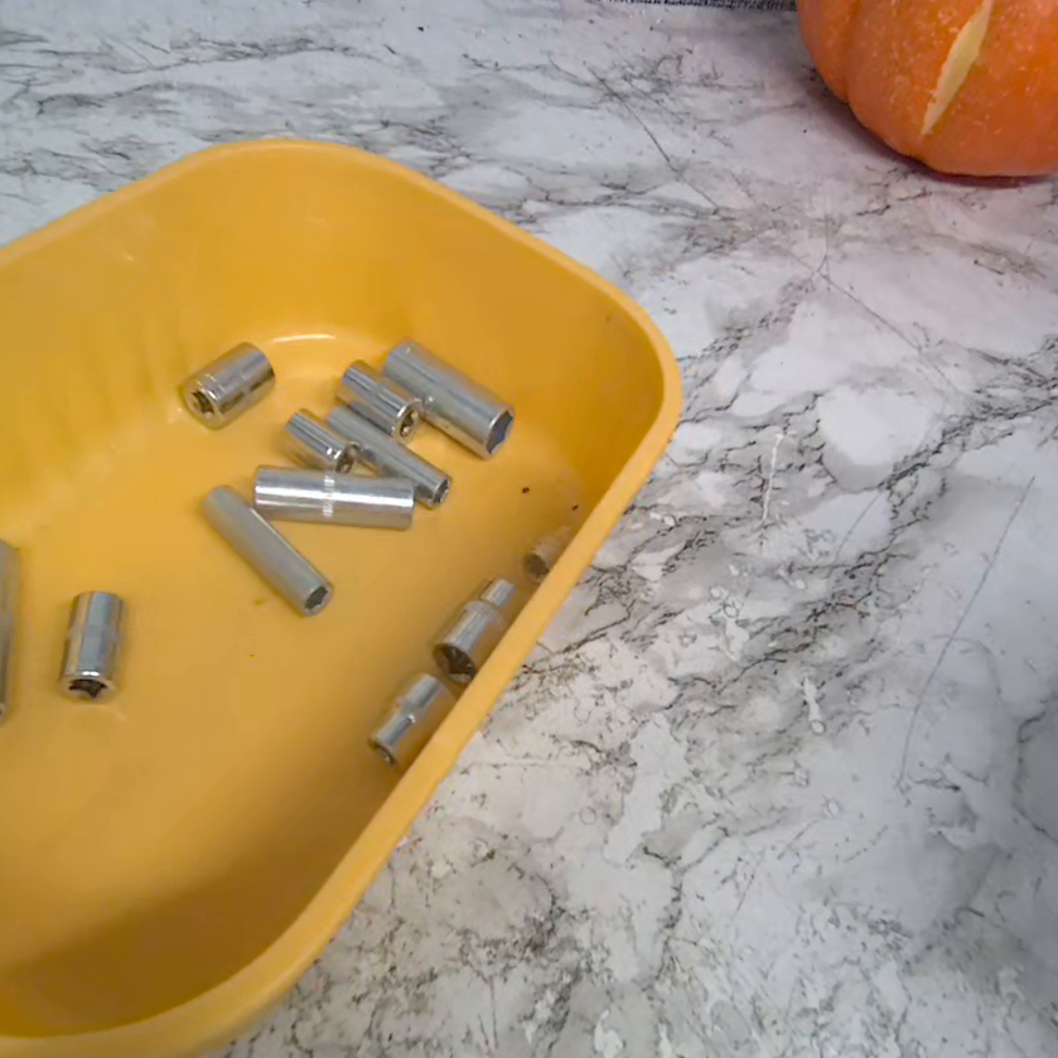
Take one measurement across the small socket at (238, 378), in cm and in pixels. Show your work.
Physical span ≈ 2.9 cm
Edges: (189, 413), (268, 359)
Span in pixels = sqrt((268 - 189)^2 + (413 - 359)^2) = 96 px
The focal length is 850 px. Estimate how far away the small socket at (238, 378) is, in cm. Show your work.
Distance = focal length * physical span / span in pixels = 850 * 2.9 / 96 = 25.7 cm
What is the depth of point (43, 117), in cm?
33.2
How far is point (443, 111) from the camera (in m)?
0.401
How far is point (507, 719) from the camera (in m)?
0.240
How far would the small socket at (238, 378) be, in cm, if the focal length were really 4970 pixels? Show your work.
Distance = focal length * physical span / span in pixels = 4970 * 2.9 / 96 = 150.1 cm
